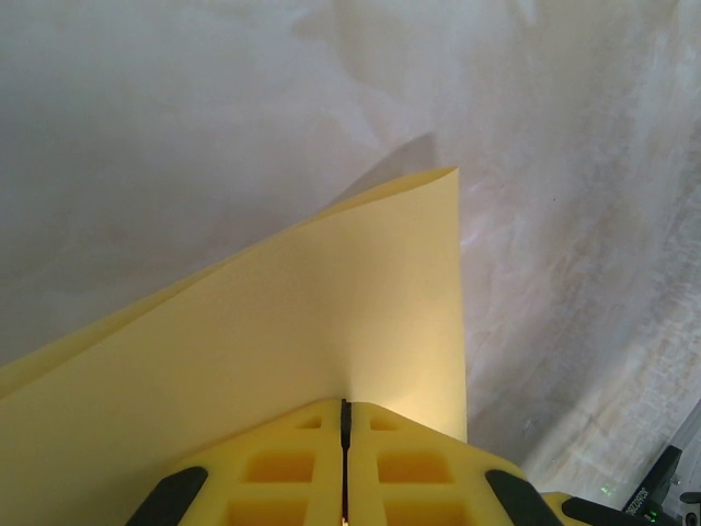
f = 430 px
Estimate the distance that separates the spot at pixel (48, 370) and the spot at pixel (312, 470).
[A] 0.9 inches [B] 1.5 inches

[B]

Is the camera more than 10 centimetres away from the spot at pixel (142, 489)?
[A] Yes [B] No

[B]

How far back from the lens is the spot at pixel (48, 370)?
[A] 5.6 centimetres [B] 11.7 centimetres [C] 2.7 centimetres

[A]

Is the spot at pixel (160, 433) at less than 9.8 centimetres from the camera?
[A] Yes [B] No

[A]

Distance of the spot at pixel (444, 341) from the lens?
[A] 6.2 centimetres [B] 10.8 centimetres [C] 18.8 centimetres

[B]

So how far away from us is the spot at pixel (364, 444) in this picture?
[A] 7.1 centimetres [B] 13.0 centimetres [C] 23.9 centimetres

[A]

